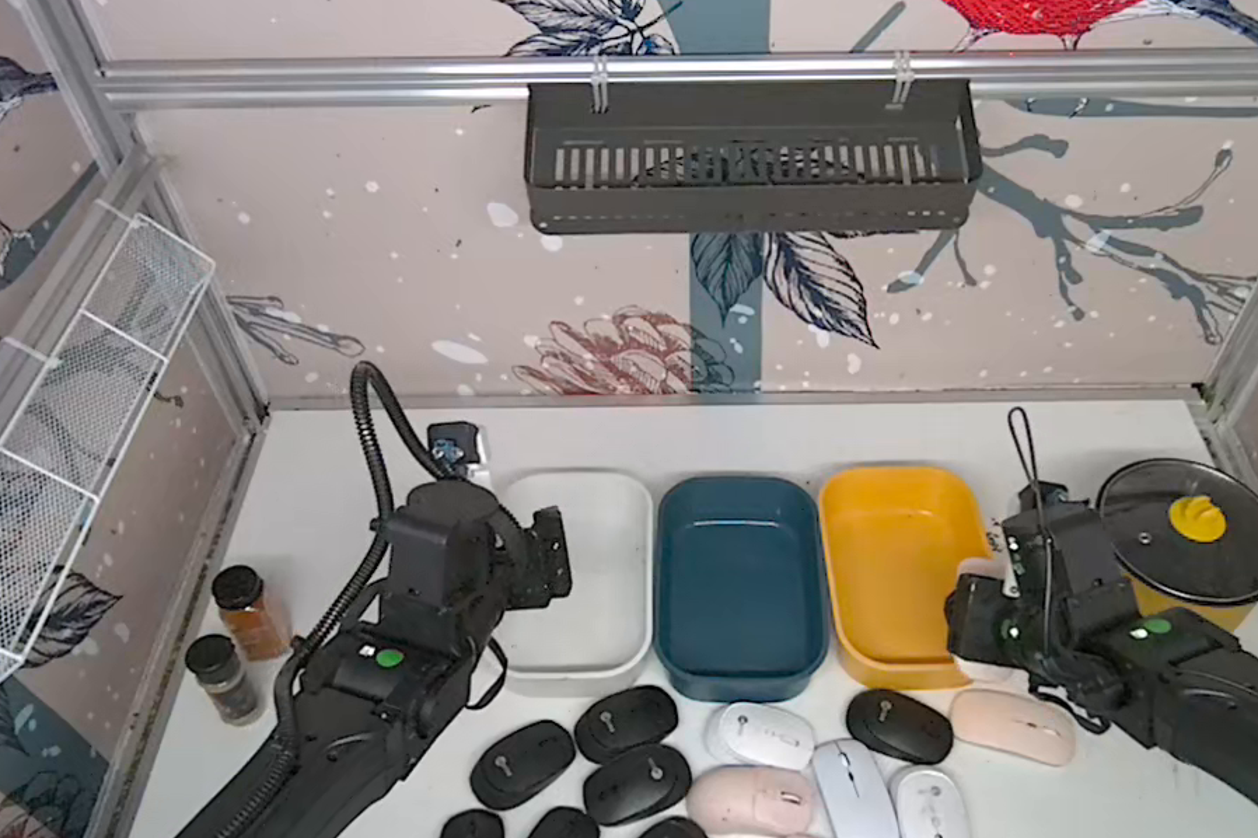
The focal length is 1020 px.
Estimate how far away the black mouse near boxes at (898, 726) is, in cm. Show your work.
Edges: (844, 703), (952, 750)
True size ≈ 10.6 cm
Size in the image = √((952 − 844)² + (750 − 703)²) = 118 px
Depth = focal length × true size / size in the image = 1020 × 10.6 / 118 = 91.6 cm
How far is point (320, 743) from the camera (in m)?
0.537
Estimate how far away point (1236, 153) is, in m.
1.030
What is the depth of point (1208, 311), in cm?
119.1
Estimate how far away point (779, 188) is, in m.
1.078
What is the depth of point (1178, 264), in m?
1.143
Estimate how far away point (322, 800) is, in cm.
63.3
